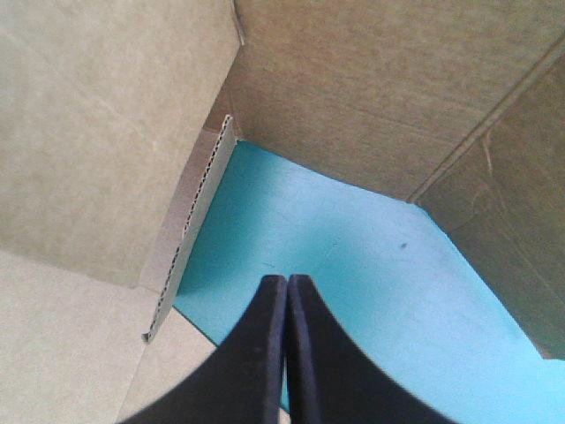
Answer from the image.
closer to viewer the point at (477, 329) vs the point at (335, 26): The point at (335, 26)
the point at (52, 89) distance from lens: 9 centimeters
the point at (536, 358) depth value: 22 centimeters
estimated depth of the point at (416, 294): 23 centimeters
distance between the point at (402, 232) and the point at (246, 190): 9 centimeters
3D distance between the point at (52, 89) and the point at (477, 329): 22 centimeters
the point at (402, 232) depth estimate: 23 centimeters
